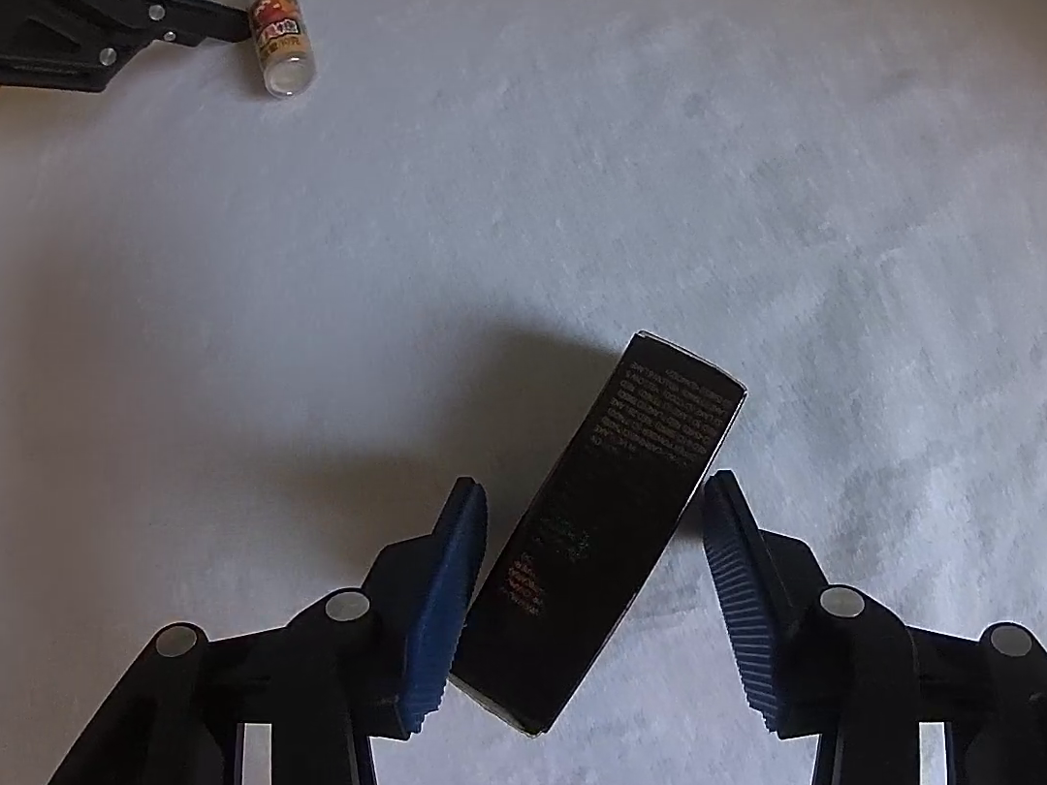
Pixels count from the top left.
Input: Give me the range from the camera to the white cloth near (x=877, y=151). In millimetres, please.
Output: 141 millimetres
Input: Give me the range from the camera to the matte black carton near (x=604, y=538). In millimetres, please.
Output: 103 millimetres
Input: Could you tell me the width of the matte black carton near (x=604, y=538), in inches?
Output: 1 inch
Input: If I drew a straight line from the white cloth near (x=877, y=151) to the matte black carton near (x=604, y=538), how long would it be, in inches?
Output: 5 inches
